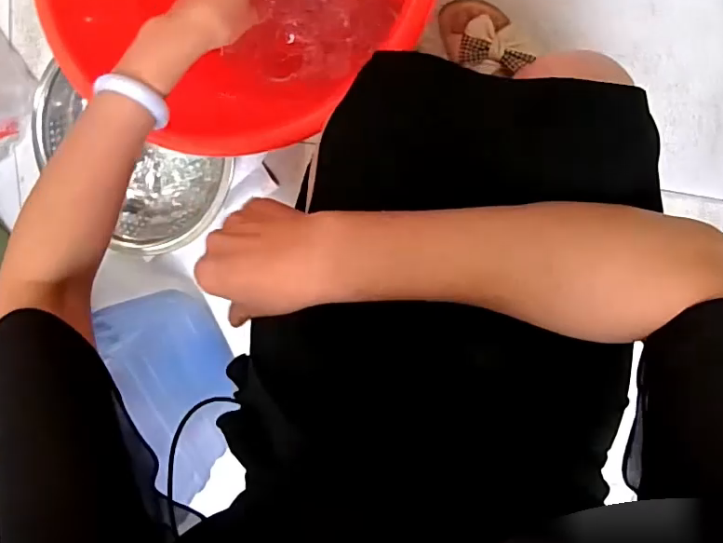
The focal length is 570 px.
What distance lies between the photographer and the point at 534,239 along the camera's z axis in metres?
0.275

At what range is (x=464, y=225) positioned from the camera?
0.927ft

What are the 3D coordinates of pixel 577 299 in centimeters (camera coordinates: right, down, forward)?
(10.7, 1.6, 27.0)

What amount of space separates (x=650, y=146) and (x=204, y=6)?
0.324 metres

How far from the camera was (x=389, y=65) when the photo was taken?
13.07 inches

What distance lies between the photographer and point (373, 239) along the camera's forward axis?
290 millimetres

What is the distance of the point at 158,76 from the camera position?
0.356 m

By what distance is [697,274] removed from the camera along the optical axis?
25.5cm

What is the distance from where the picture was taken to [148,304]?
859 mm

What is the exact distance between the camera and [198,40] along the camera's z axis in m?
0.372

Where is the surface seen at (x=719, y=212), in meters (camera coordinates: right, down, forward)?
(0.517, -0.069, 0.701)

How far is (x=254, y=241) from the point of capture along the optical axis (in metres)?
0.321

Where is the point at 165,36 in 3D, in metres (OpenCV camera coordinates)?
(-0.135, -0.162, 0.356)
